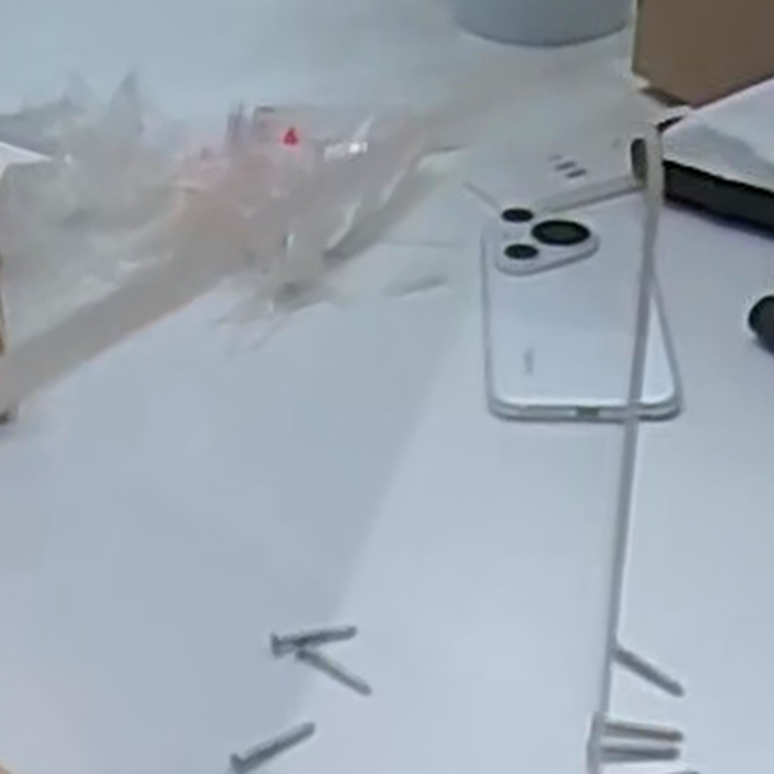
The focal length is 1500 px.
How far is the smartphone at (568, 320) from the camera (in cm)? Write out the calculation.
Edges: (583, 205), (582, 420)
Real size across the view ≈ 9.0 cm
Apparent size = sqrt((583 - 582)^2 + (420 - 205)^2) = 215 px
Distance from the camera = focal length * real size / apparent size = 1500 * 9.0 / 215 = 62.8 cm
